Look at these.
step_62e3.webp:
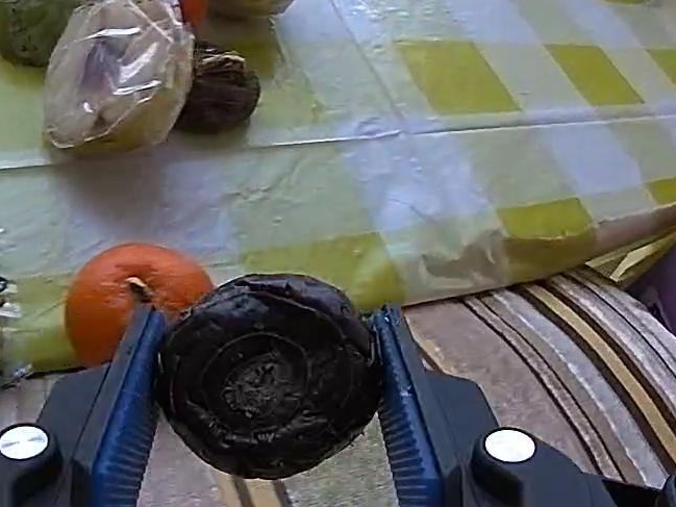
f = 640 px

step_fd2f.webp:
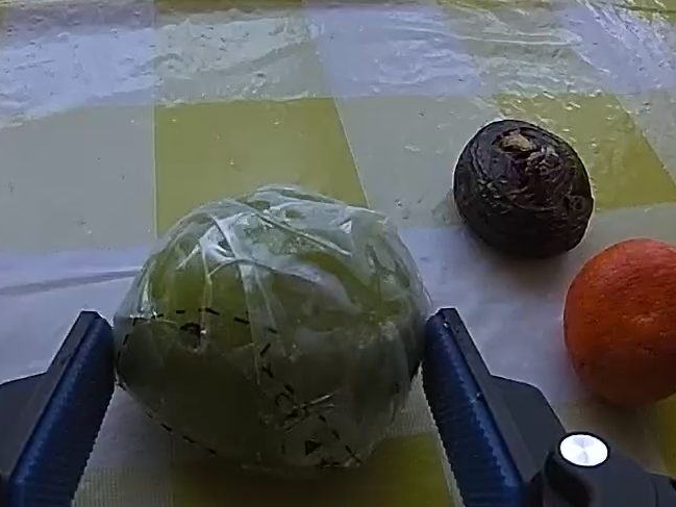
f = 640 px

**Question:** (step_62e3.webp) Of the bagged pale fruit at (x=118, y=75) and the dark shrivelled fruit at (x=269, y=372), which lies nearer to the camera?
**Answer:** The dark shrivelled fruit.

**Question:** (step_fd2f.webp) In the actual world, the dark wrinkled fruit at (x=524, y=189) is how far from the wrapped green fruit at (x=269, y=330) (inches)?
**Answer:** ~3.4 inches.

